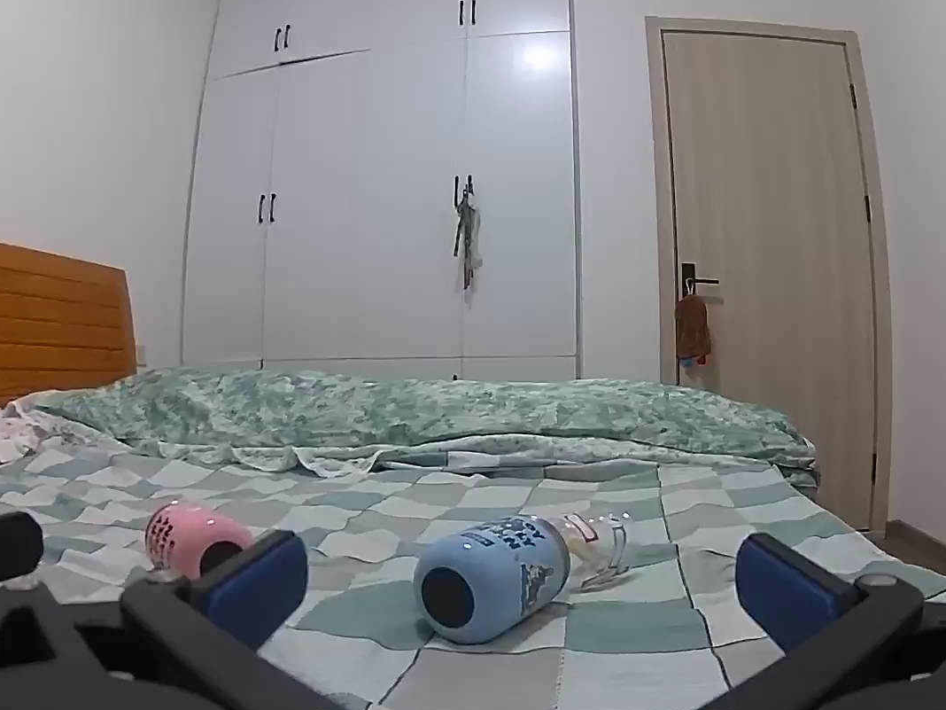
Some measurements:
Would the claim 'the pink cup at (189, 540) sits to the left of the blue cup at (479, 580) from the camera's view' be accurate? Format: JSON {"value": "yes"}
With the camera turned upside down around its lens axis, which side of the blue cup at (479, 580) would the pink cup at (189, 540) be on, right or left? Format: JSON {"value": "right"}
